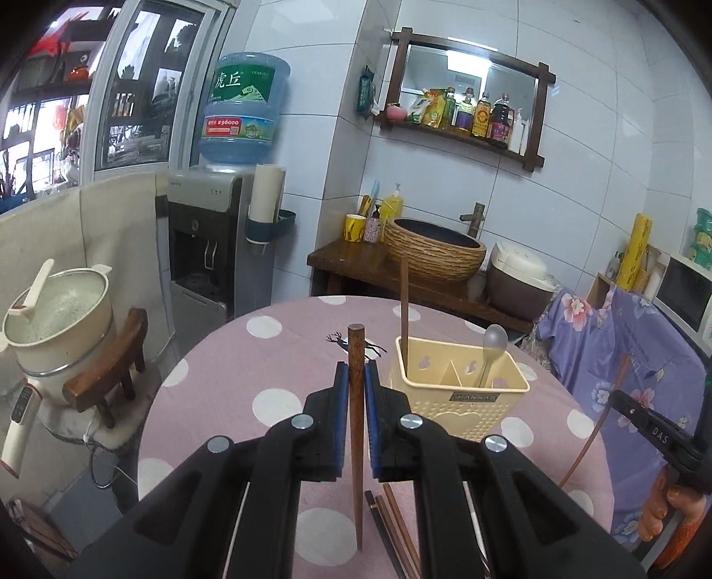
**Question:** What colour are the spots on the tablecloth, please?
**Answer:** The spots on the tablecloth are white.

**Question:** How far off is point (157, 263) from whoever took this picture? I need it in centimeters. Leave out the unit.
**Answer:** 80

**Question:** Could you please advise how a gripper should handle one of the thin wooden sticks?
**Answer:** Grip it gently but firmly around its shaft and keep it upright so that it doesn't slip or tilt.

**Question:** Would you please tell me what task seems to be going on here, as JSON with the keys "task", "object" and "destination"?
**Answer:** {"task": "putting chopsticks into a holder", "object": "chopstick", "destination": "plastic holder on the table"}

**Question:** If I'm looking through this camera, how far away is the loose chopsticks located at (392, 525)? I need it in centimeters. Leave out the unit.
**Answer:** 22

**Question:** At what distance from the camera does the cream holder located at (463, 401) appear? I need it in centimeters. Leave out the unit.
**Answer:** 23

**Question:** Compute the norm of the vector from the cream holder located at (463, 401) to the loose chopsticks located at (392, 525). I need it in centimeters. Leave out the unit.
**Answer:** 16

